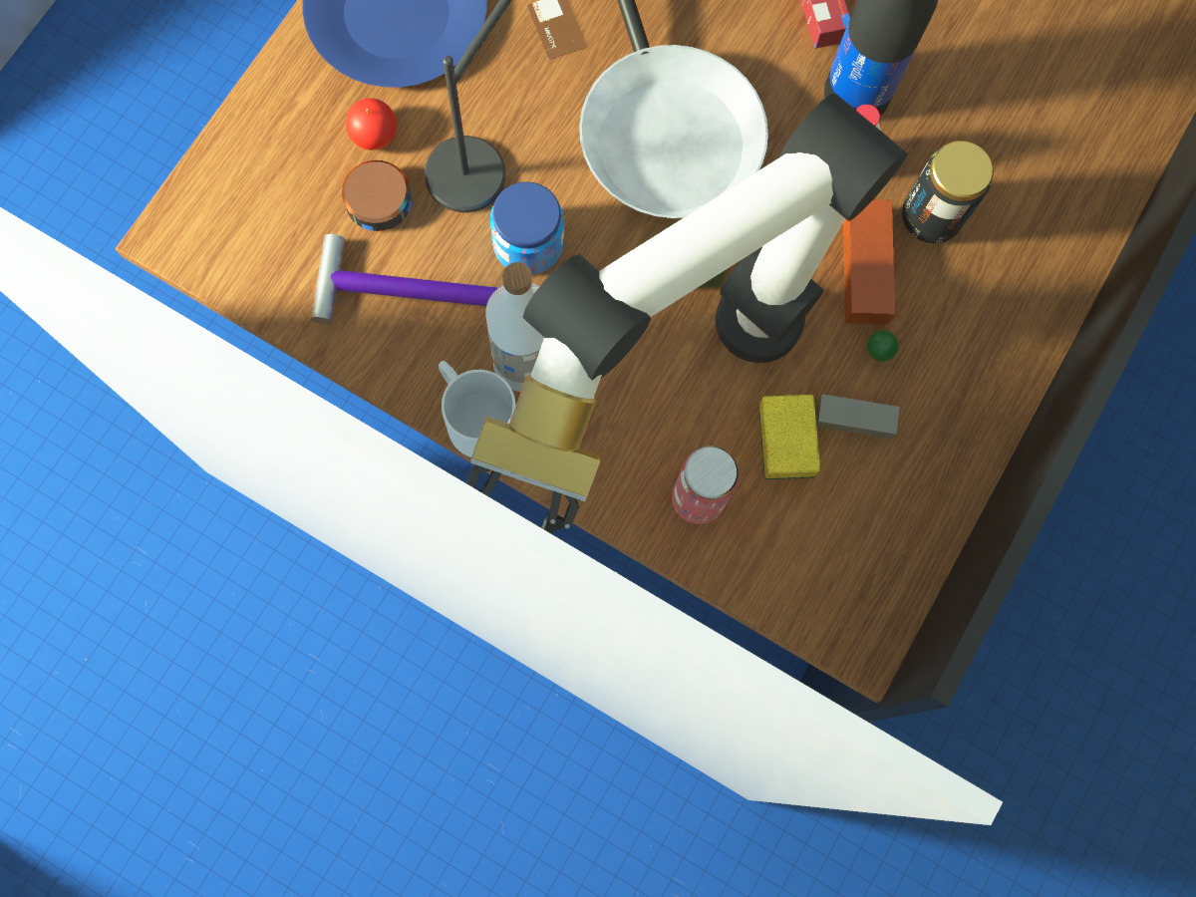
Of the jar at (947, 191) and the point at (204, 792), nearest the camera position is the jar at (947, 191).
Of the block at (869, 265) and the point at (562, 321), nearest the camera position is the point at (562, 321).
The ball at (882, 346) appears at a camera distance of 1.68 m.
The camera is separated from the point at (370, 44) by 1.79 m.
